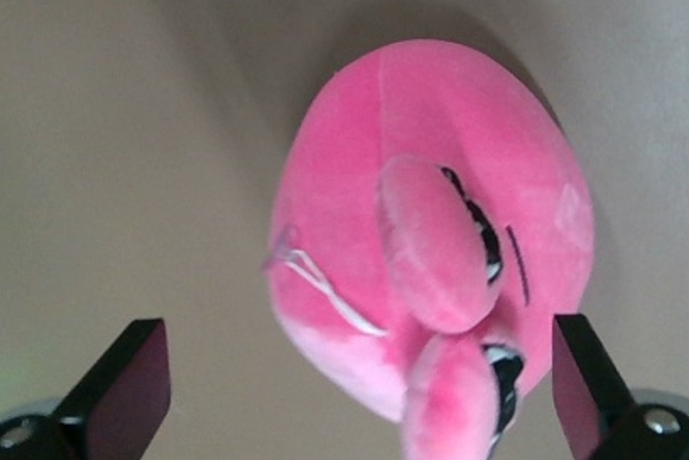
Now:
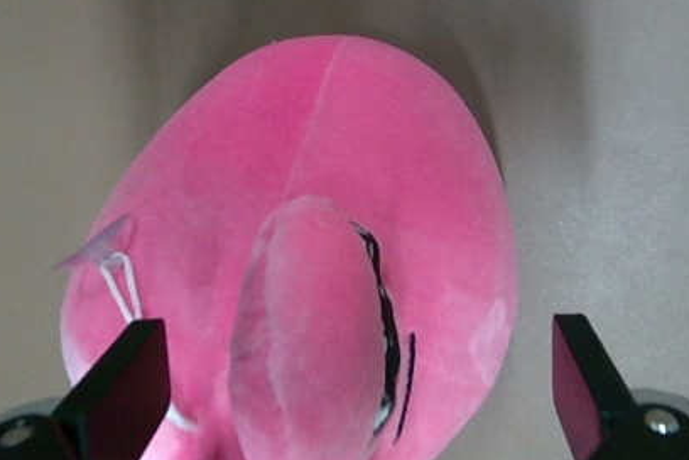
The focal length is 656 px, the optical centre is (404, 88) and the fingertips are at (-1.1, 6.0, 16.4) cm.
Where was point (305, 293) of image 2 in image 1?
[411, 205]
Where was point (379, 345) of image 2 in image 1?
[471, 225]
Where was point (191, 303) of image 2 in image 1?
[353, 259]
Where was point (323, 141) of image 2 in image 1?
[395, 123]
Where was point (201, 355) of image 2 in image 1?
[374, 287]
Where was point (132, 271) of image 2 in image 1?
[308, 257]
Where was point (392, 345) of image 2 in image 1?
[487, 229]
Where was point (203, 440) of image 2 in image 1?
[398, 340]
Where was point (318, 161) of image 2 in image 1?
[397, 137]
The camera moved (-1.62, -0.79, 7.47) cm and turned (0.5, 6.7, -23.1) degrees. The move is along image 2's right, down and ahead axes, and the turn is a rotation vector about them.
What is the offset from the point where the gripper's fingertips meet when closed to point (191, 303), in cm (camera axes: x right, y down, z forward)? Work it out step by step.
Match in image 1: (353, 259)
Lens distortion: small
With the camera's turn undone = (353, 259) rotated by (-0.5, -6.7, 23.1) degrees = (210, 219)
Parallax in y = 219 - 303 = -84 px
Pixels from centre = 219 - 88 = 131 px
Depth = (focal length * move down - pixels from centre * move ahead) / parallax = (656 * (-0.79) - 131 * 7.47) / (-84) = (-518.24 - 978.57) / (-84) = -1496.81 / (-84) = 17.8 cm
Right of the camera = (x - centre x) * depth / focal length = (191 - 404) * 17.8 / 656 = -5.8 cm
Down from the camera = (y - centre y) * depth / focal length = (303 - 88) * 17.8 / 656 = 5.8 cm
Offset = (right, down, depth) - fingertips = (-5.8, 5.8, 17.8) - (-1.1, 6.0, 16.4) = (-4.7, -0.2, 1.4) cm
Would closing now pinch that exact spot? no
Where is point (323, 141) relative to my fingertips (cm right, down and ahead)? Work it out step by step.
Match in image 1: (395, 123)
Lens distortion: small
With the camera's turn undone = (395, 123) rotated by (-0.5, -6.7, 23.1) degrees = (306, 107)
Parallax in y = 107 - 141 = -34 px
Pixels from centre = 107 - 88 = 19 px
Depth = (focal length * move down - pixels from centre * move ahead) / parallax = (656 * (-0.79) - 19 * 7.47) / (-34) = (-518.24 - 141.93) / (-34) = -660.17 / (-34) = 19.4 cm
Right of the camera = (x - centre x) * depth / focal length = (323 - 404) * 19.4 / 656 = -2.4 cm
Down from the camera = (y - centre y) * depth / focal length = (141 - 88) * 19.4 / 656 = 1.6 cm
Offset = (right, down, depth) - fingertips = (-2.4, 1.6, 19.4) - (-1.1, 6.0, 16.4) = (-1.3, -4.4, 3.0) cm
Would closing now pinch that exact spot? no
